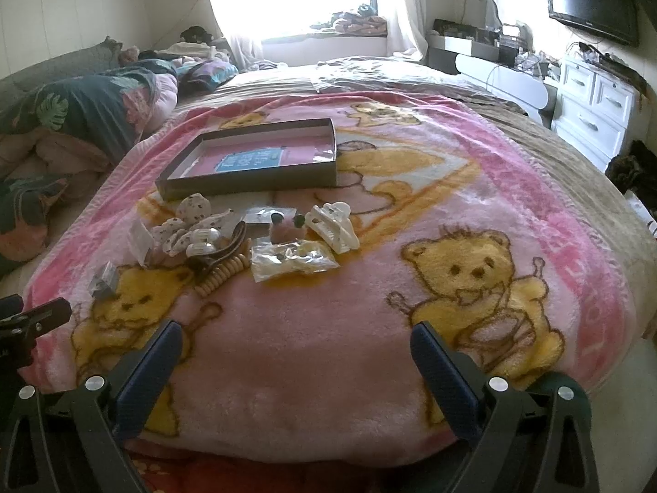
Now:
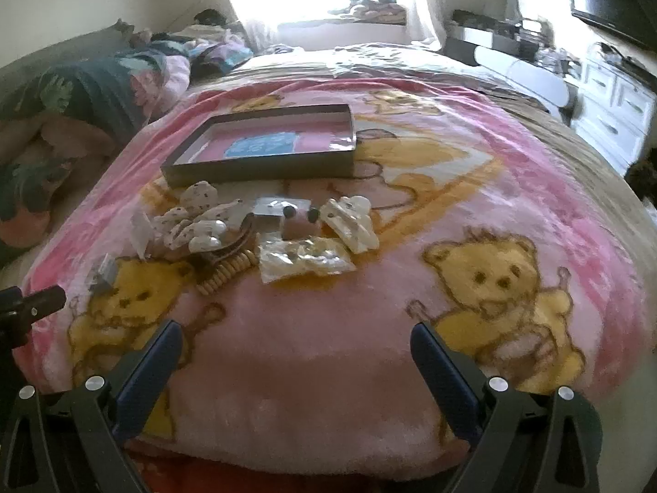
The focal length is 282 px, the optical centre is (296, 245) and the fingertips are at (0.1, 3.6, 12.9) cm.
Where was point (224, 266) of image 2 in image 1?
[220, 269]
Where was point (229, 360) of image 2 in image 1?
[227, 353]
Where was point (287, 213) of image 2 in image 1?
[275, 220]
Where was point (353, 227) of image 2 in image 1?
[336, 230]
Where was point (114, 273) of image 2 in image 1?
[116, 280]
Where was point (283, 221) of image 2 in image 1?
[271, 227]
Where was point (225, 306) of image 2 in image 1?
[222, 304]
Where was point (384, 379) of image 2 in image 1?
[371, 364]
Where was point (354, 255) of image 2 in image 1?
[337, 255]
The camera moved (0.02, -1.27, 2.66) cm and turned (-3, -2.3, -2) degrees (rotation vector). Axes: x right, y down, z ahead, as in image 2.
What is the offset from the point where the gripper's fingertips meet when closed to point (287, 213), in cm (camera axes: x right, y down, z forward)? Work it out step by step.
In image 1: (275, 220)
Lens distortion: small
Without the rotation = (275, 220) rotated by (3, 2.3, 2) degrees = (287, 205)
Shift in y = 205 - 213 = -8 px, too small to triangulate
Estimated depth ~ 27.9 cm
Right of the camera = (x - centre x) * depth / focal length = (287 - 296) * 27.9 / 282 = -0.9 cm
Down from the camera = (y - centre y) * depth / focal length = (213 - 245) * 27.9 / 282 = -3.2 cm
Offset = (right, down, depth) - fingertips = (-0.9, -3.2, 27.9) - (0.1, 3.6, 12.9) = (-1.0, -6.8, 15.0) cm
Would the fingertips close on that exact spot? no
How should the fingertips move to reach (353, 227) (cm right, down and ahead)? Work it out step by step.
In image 1: (336, 230)
Lens distortion: too large to triangulate
Estimated depth ~ 26.1 cm
Right of the camera = (x - centre x) * depth / focal length = (353 - 296) * 26.1 / 282 = 5.3 cm
Down from the camera = (y - centre y) * depth / focal length = (227 - 245) * 26.1 / 282 = -1.7 cm
Offset = (right, down, depth) - fingertips = (5.3, -1.7, 26.1) - (0.1, 3.6, 12.9) = (5.2, -5.3, 13.2) cm
Would the fingertips close on that exact spot? no
